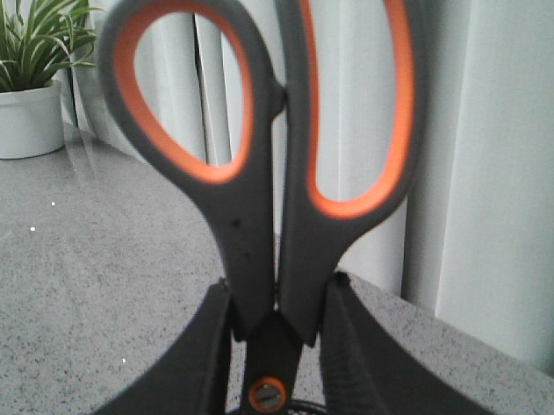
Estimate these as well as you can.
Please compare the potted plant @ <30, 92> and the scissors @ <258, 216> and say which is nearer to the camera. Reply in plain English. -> Should be the scissors.
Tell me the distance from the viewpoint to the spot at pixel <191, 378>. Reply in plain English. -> About 7 cm from the camera.
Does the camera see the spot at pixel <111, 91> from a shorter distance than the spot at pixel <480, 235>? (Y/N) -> Y
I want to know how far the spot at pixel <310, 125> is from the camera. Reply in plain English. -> Depth: 9 cm.
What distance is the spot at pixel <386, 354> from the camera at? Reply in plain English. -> 8 cm, roughly.
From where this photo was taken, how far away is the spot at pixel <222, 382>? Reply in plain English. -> The depth is 9 cm.
